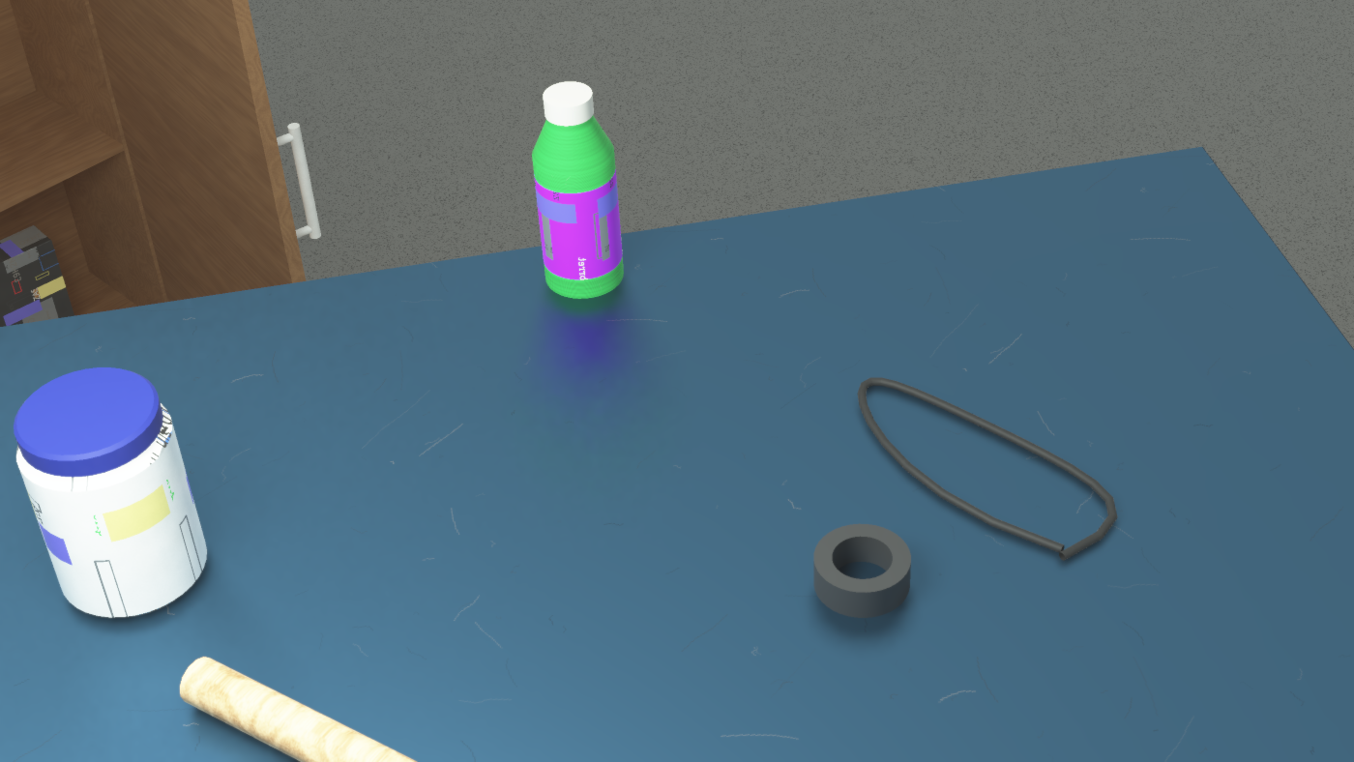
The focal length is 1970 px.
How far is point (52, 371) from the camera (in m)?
1.226
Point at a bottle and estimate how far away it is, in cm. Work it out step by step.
Location: (576, 196)
Opposite edges: (565, 82), (588, 297)
Size in the image = √((588 − 565)² + (297 − 82)²) = 216 px
Real size ≈ 14.1 cm
Distance from the camera = focal length × real size ÷ size in the image = 1970 × 14.1 ÷ 216 = 128.6 cm
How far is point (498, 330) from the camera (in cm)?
123.7
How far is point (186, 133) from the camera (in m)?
1.956
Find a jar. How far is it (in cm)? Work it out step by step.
Location: (109, 491)
Opposite edges: (71, 372), (151, 611)
Size in the image = √((151 − 71)² + (611 − 372)²) = 252 px
Real size ≈ 13.4 cm
Distance from the camera = focal length × real size ÷ size in the image = 1970 × 13.4 ÷ 252 = 104.8 cm
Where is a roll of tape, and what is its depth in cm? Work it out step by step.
Location: (856, 590)
Opposite edges: (813, 571), (910, 571)
Size in the image = 910 − 813 = 97 px
Real size ≈ 5.1 cm
Distance from the camera = focal length × real size ÷ size in the image = 1970 × 5.1 ÷ 97 = 103.6 cm
